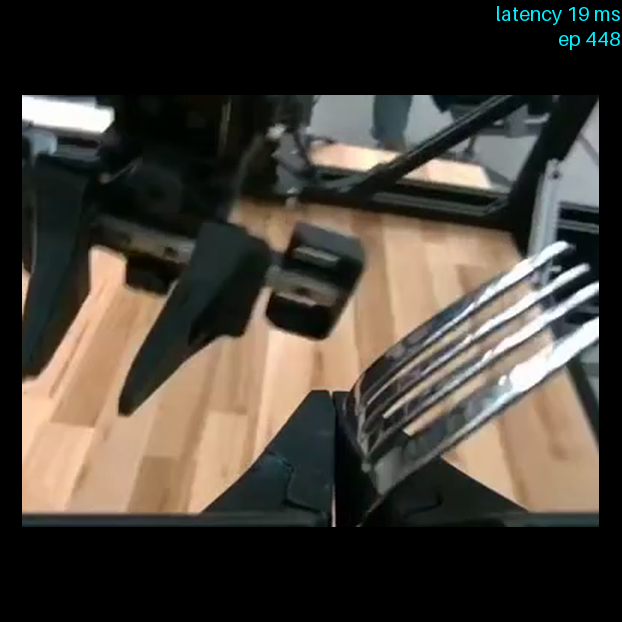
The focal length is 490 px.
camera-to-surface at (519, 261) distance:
0.648 m
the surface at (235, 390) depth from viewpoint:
0.438 m
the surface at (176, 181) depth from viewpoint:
0.203 m
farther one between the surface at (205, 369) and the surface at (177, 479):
The surface at (205, 369)
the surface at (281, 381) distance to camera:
0.454 m
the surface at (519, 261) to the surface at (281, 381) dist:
0.380 m
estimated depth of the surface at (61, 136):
0.667 m
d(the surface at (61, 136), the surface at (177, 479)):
0.534 m
